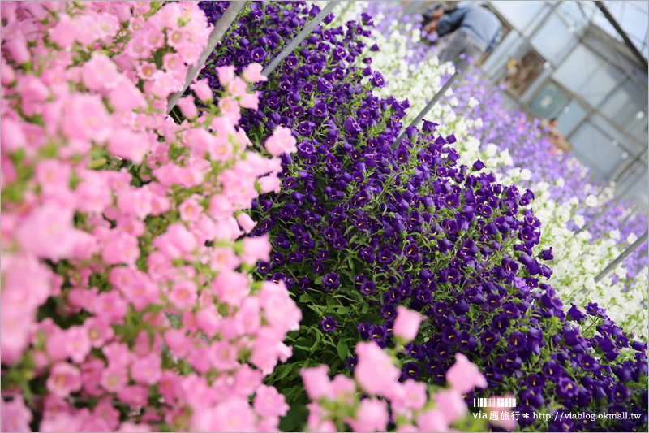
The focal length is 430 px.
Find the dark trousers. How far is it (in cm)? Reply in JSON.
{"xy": [461, 48], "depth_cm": 375.3}
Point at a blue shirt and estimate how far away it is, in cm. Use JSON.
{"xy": [473, 25], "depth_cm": 368.7}
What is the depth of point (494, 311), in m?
1.105
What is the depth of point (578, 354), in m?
1.106
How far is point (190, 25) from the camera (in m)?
0.868
